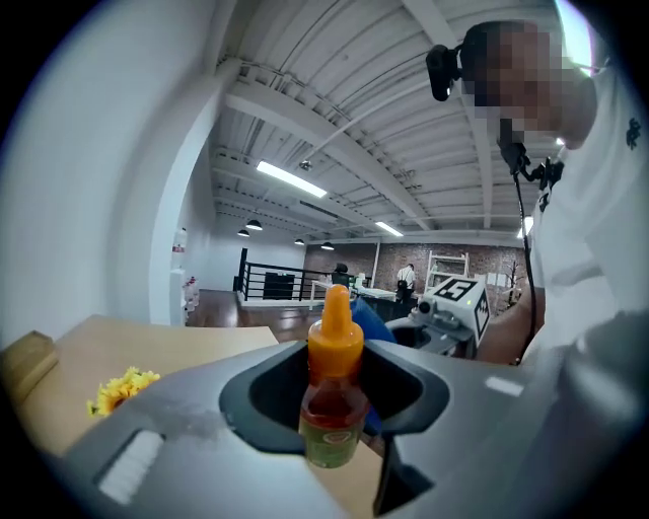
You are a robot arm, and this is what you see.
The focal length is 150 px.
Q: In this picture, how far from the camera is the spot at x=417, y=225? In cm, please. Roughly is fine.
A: 418
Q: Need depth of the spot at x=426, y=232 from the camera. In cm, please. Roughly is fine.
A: 383
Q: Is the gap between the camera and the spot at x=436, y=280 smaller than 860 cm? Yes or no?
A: yes
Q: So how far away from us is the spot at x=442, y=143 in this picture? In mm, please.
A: 1408
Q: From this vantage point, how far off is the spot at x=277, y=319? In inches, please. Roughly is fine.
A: 105
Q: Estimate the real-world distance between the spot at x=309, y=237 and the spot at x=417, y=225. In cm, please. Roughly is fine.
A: 363
